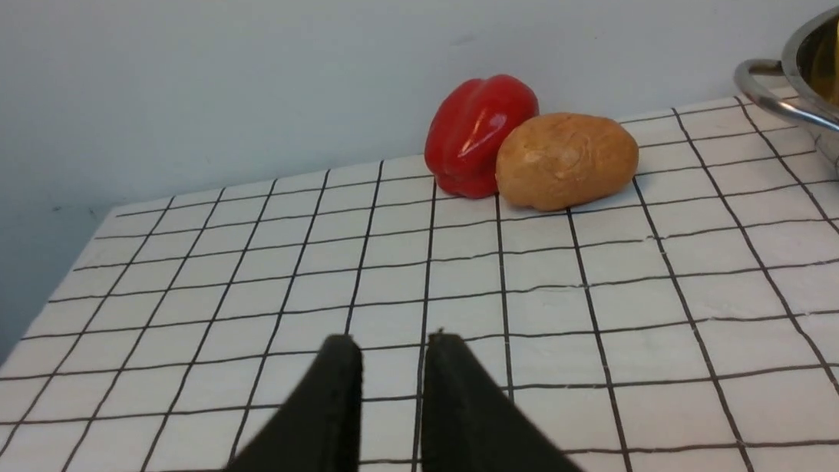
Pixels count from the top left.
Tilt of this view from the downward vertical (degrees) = 57°
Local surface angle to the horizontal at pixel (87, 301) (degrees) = 0°
